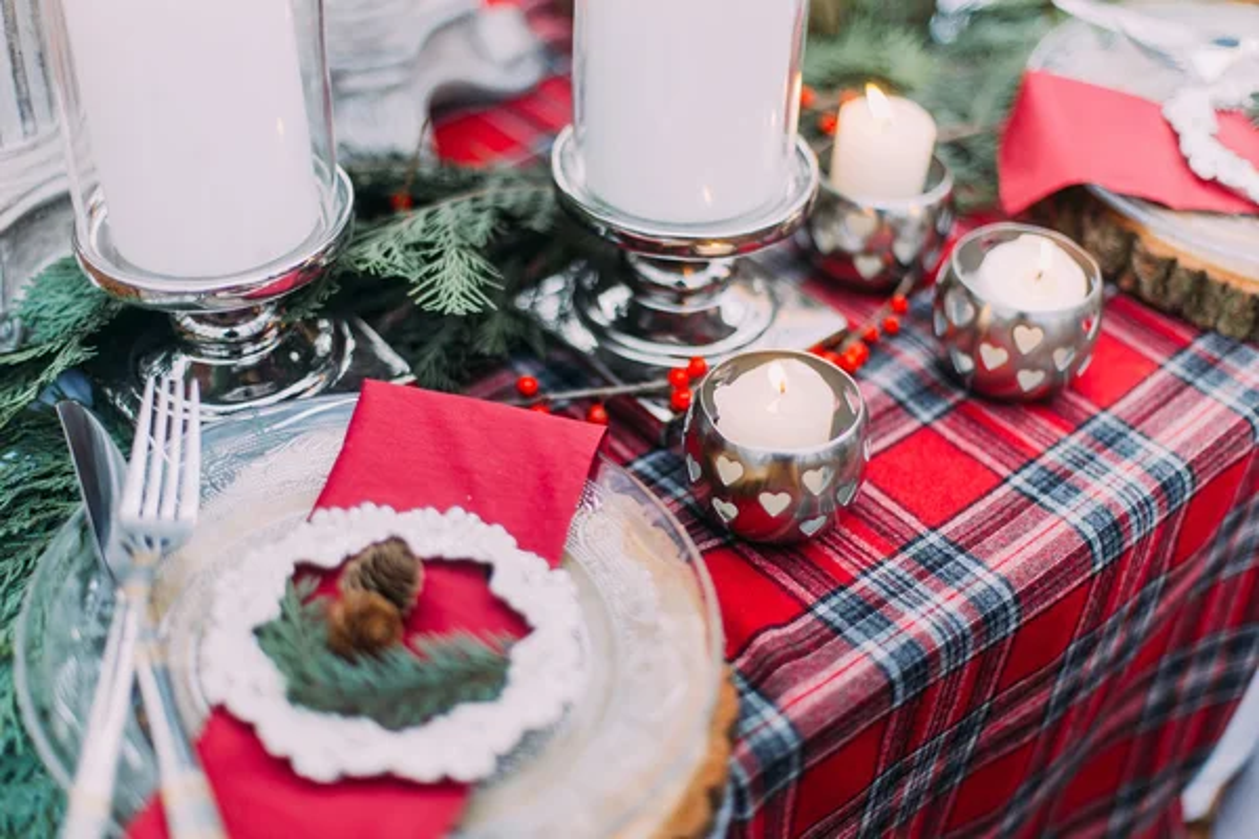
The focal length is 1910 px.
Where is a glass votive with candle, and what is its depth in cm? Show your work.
Location: (880, 196)
Edge pixels: (865, 288), (897, 97)
Size in the image = √((897 − 865)² + (288 − 97)²) = 194 px
Actual size ≈ 10.3 cm
Distance from the camera = focal length × actual size ÷ size in the image = 1910 × 10.3 ÷ 194 = 101.4 cm
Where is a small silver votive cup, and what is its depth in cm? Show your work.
Location: (769, 472)
Edge pixels: (687, 468), (869, 452)
Size in the image = √((869 − 687)² + (468 − 452)²) = 183 px
Actual size ≈ 8.1 cm
Distance from the camera = focal length × actual size ÷ size in the image = 1910 × 8.1 ÷ 183 = 84.5 cm
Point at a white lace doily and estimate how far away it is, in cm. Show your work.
Location: (364, 737)
Edge pixels: (204, 653), (578, 649)
Size in the image = √((578 − 204)² + (653 − 649)²) = 374 px
Actual size ≈ 14.1 cm
Distance from the camera = focal length × actual size ÷ size in the image = 1910 × 14.1 ÷ 374 = 72.0 cm
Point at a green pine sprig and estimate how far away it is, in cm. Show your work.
Location: (385, 674)
Edge pixels: (263, 649), (502, 689)
Size in the image = √((502 − 263)² + (689 − 649)²) = 242 px
Actual size ≈ 9.1 cm
Distance from the camera = focal length × actual size ÷ size in the image = 1910 × 9.1 ÷ 242 = 71.8 cm
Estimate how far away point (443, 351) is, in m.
0.963
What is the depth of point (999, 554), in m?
0.865
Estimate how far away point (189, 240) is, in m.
0.839
